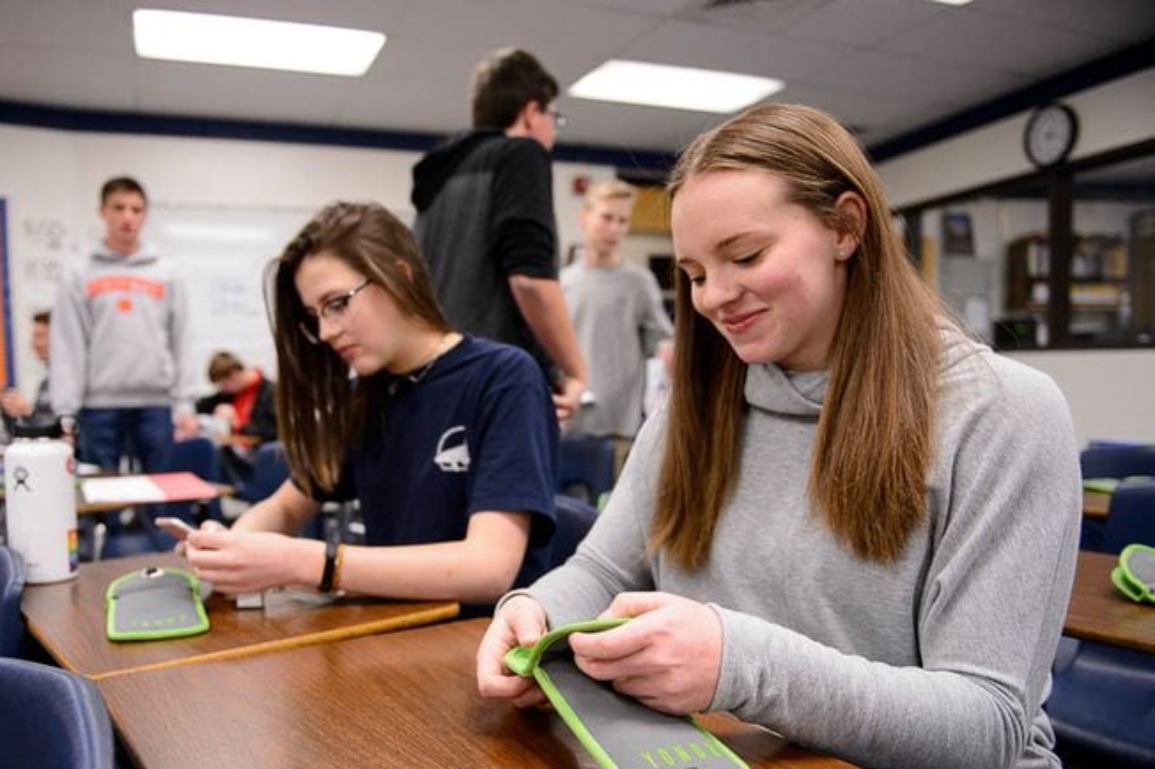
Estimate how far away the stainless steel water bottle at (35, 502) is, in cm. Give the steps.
Edges: (39, 439), (43, 584)
Actual span ≈ 23.6 cm
Span in pixels = √((43 - 39)² + (584 - 439)²) = 145 px
Focal length ≈ 900 px
Depth = focal length × actual span / span in pixels = 900 × 23.6 / 145 = 146.5 cm
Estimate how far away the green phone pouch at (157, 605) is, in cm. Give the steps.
Edges: (105, 610), (206, 610)
Actual span ≈ 13.8 cm
Span in pixels = 206 - 105 = 101 px
Depth = focal length × actual span / span in pixels = 900 × 13.8 / 101 = 123.0 cm
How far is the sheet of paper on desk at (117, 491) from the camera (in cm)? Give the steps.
Edges: (81, 493), (162, 490)
Actual span ≈ 15.7 cm
Span in pixels = √((162 - 81)² + (493 - 490)²) = 81 px
Depth = focal length × actual span / span in pixels = 900 × 15.7 / 81 = 174.4 cm
